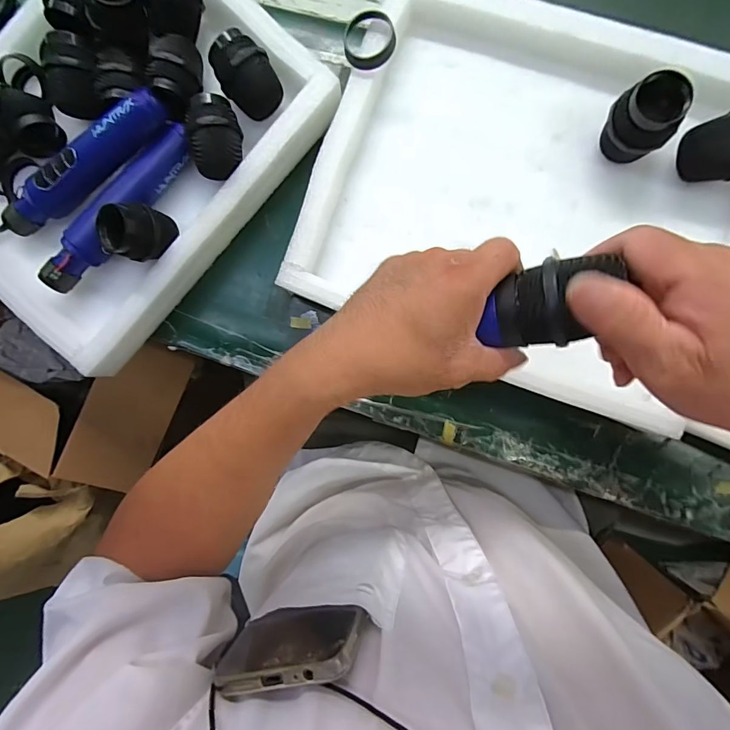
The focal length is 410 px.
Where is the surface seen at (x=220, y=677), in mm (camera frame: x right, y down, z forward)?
(-78, 168, 214)

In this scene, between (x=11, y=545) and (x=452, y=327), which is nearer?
(x=452, y=327)

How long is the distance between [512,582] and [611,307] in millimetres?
200

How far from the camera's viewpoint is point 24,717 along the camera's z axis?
18.6cm

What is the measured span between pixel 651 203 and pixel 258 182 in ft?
1.120

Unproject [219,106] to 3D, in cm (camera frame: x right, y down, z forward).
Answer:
(-13.2, -23.3, 37.5)

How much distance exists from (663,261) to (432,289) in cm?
10.7

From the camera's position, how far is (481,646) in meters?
0.230

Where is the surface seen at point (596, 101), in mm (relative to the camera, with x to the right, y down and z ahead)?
(193, -220, 362)

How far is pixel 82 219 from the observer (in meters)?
0.370

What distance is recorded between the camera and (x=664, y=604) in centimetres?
54.3

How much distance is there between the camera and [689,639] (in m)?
0.680

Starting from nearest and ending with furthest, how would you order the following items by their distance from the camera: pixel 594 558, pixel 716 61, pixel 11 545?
pixel 716 61 < pixel 594 558 < pixel 11 545

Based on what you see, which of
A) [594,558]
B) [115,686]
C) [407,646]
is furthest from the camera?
[594,558]

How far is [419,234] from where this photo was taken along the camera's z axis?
0.381 metres

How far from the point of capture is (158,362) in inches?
26.97

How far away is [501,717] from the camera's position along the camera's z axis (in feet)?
0.624

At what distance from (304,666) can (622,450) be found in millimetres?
320

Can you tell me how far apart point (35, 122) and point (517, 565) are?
577 mm

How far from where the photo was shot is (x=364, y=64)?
14.27 inches

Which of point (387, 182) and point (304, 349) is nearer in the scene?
point (304, 349)

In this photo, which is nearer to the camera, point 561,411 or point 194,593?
point 194,593

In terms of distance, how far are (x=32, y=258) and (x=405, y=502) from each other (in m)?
0.453
